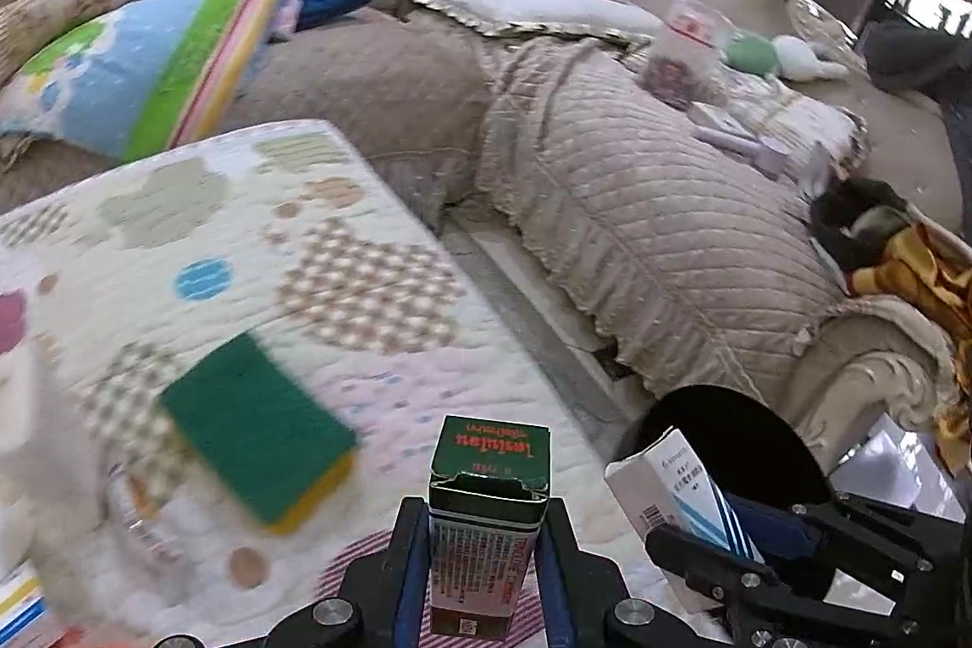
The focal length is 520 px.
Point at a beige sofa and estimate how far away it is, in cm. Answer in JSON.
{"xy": [658, 227], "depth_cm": 81.8}
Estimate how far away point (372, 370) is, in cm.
30.9
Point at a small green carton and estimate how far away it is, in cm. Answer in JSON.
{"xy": [483, 516], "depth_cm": 10.5}
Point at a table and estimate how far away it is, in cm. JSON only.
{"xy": [351, 243], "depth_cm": 36.9}
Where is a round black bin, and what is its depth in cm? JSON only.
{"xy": [732, 447], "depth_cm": 41.3}
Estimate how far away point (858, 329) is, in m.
0.59
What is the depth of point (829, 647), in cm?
12.0
